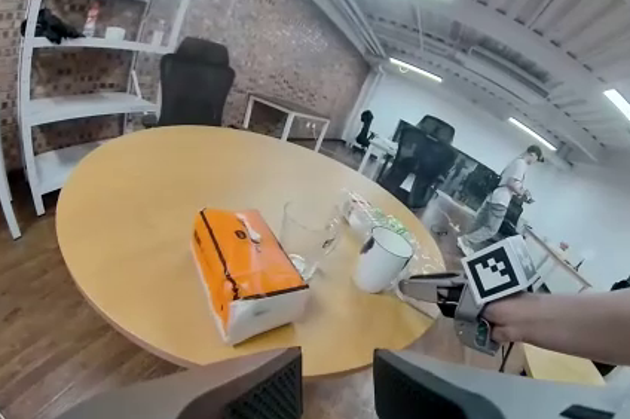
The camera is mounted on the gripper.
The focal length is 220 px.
the white cup at <384, 256> camera distance (cm)	32
the white cup at <384, 256> real width (cm)	7
length estimate for the white cup at <384, 256> (cm)	11
